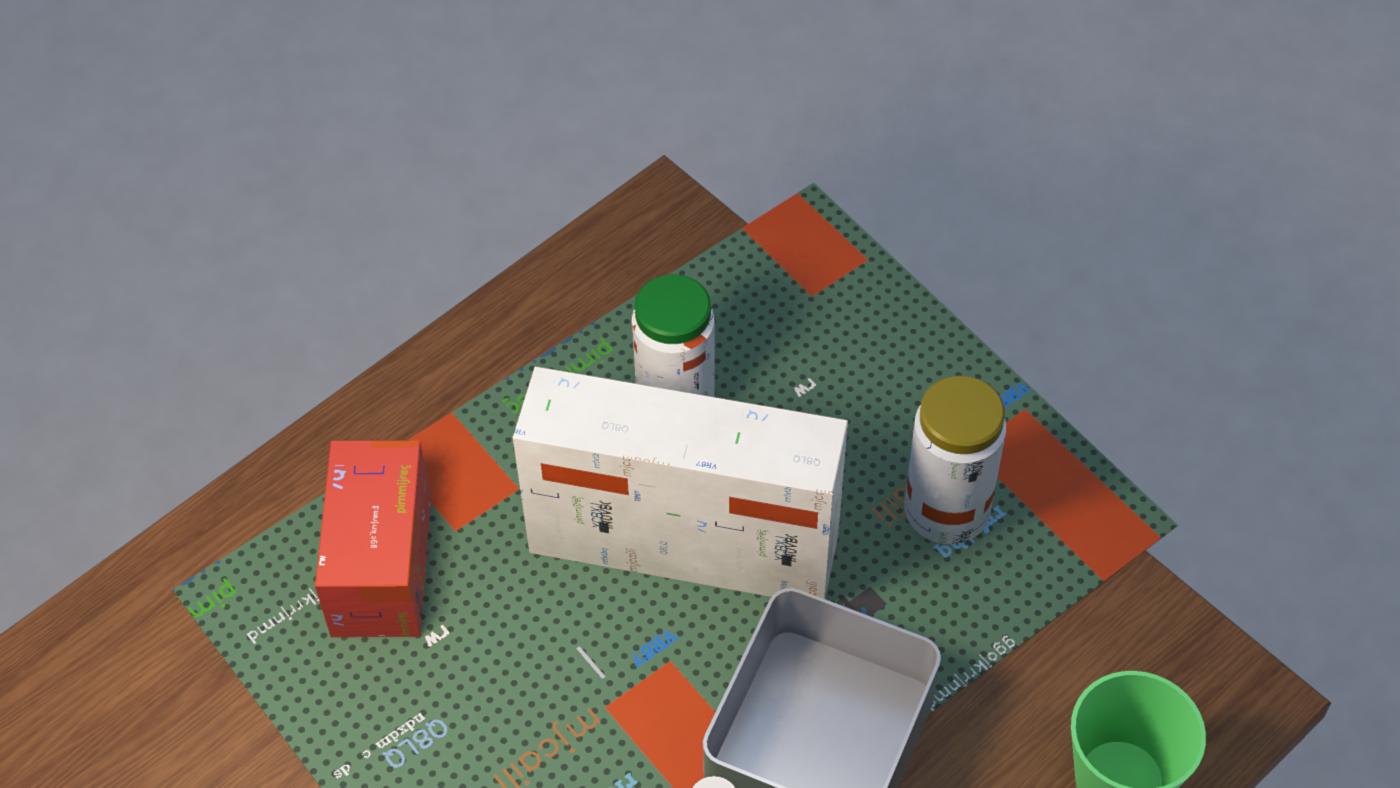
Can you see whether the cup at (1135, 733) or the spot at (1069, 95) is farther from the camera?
The spot at (1069, 95).
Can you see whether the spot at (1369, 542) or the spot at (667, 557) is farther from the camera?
The spot at (1369, 542).
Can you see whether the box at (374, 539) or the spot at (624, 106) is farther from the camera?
The spot at (624, 106).
